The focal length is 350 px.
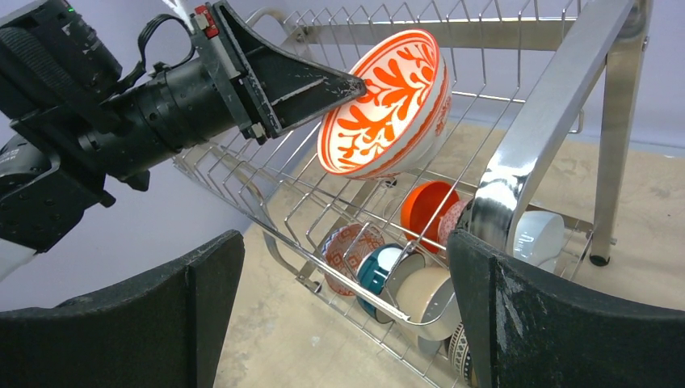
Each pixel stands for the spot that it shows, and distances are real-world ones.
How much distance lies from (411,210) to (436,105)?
11.49 inches

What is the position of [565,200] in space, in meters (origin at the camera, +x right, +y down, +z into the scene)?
(0.346, 0.002, 0.555)

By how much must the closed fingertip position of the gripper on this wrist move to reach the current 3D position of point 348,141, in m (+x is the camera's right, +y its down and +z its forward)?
(0.001, -0.061, 0.126)

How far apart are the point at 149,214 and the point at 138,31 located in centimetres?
35.0

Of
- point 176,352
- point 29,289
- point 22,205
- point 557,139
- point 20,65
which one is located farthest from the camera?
point 29,289

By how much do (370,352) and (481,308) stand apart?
1.602 feet

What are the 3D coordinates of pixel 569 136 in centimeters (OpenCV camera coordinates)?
(39.1, -11.3, 61.6)

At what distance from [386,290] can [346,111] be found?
25.3 centimetres

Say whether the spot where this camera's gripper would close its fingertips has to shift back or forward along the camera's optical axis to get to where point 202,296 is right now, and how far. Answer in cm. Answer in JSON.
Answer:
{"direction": "back", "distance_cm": 4.3}

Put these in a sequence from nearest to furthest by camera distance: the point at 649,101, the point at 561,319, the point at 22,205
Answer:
the point at 561,319 < the point at 22,205 < the point at 649,101

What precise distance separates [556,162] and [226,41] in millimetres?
570

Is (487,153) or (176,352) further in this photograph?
(487,153)

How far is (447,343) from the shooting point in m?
0.406

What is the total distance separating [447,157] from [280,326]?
46.4 centimetres

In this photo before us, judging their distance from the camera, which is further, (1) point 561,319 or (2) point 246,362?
(2) point 246,362

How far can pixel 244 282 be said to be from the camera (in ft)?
2.496

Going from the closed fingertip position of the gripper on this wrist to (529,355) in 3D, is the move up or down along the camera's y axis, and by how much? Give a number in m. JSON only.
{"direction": "down", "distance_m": 0.022}

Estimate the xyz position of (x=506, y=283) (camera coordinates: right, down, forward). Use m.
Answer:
(0.043, 0.023, 0.095)

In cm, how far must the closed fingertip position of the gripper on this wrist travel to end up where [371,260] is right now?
33.7

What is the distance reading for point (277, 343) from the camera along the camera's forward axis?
63.8 centimetres

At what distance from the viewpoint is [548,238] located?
423mm

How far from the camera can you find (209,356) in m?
0.112

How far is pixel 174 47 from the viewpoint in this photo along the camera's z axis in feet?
2.214

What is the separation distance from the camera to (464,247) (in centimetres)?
12.8

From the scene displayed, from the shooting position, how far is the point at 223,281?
0.404ft

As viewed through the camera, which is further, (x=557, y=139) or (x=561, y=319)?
(x=557, y=139)

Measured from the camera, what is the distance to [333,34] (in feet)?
1.436
